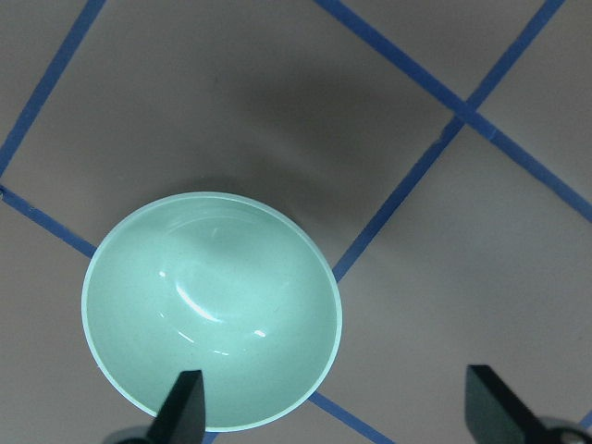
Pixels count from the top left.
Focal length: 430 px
Query: What's the camera depth reading for the spot at (490, 363)? Answer in mm. Number only.
Result: 321
Query: What's the depth to the spot at (104, 203)? Answer in mm. Number only.
Result: 298
Query: is the spot at (294, 339) closer than 500 millimetres to the camera
Answer yes or no.
Result: yes
Query: For this image, determine the depth of the spot at (125, 392). Answer in mm. Number only.
Result: 247
Query: Of the two, the spot at (430, 283) and the spot at (140, 255), which one is farther back?
Result: spot at (430, 283)
